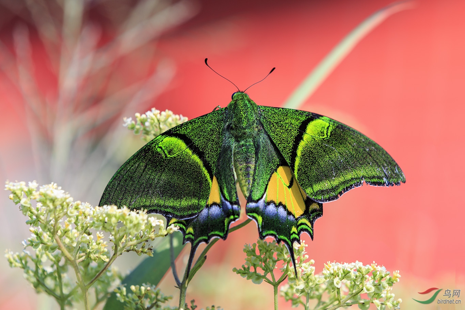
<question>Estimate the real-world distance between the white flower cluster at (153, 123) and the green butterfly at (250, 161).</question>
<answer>About 33 millimetres</answer>
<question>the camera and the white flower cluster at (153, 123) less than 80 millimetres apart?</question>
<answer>No</answer>
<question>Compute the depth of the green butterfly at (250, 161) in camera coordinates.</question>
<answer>About 147 millimetres</answer>
